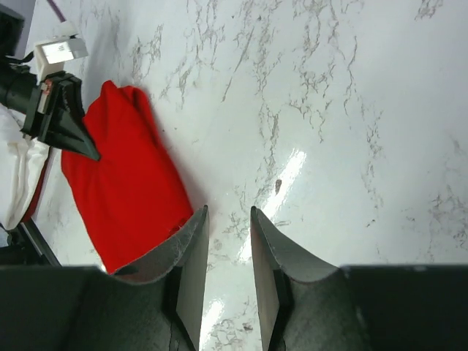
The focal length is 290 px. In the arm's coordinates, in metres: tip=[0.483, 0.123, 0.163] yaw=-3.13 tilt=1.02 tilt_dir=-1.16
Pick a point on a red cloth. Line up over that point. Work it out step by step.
Red cloth: at (129, 193)
Going straight down, the gripper lands at: (314, 202)
Error right in the image: about -0.266 m
Error up in the image: about 0.007 m
Image right, in the arm's axes = (cos(yaw), sin(yaw)) = (cos(-3.13), sin(-3.13)) = (-1.000, -0.012)
Image up, in the arm's axes = (-sin(yaw), cos(yaw)) = (0.012, -1.000)
Move = error right * image right + error up * image up = -0.266 * (-1.000, -0.012) + 0.007 * (0.012, -1.000) = (0.266, -0.004) m
Goal = tip + move = (0.483, 0.123) + (0.266, -0.004) = (0.749, 0.119) m
Length of the move = sqrt(0.266^2 + (-0.004)^2) = 0.266 m
Lined up before moving (within 0.02 m)? 0.266 >= 0.02, so no
